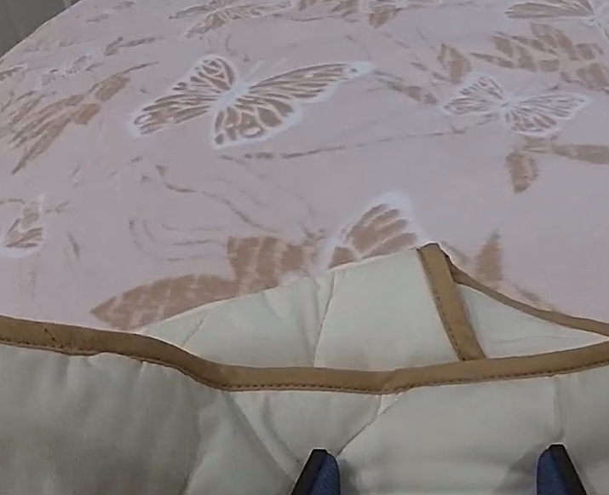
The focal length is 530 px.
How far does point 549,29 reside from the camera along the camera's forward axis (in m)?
0.31

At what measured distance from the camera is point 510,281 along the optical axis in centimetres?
15.6

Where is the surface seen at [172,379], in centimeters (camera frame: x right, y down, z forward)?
(-3.3, 3.0, 12.2)

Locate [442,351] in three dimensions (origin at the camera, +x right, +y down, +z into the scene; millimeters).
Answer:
(34, 26, 125)

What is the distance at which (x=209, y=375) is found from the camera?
5.03 inches

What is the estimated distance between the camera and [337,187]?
20.8 centimetres

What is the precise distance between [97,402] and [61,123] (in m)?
0.28

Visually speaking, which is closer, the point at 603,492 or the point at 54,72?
the point at 603,492

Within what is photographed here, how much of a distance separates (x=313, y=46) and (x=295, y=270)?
0.21m

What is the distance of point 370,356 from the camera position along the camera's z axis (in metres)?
0.13

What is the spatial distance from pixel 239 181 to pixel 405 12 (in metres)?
0.22

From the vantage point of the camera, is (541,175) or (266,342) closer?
(266,342)

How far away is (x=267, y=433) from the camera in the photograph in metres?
0.12

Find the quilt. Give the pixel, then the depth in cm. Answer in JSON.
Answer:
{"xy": [11, 457], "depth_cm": 9.3}

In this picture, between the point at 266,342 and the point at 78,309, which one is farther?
the point at 78,309

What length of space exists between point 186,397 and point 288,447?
2.8 cm

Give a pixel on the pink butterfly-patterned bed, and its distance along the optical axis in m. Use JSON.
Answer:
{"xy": [437, 99], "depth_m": 0.250}

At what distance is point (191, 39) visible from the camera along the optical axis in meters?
0.39

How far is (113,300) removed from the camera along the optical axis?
187mm
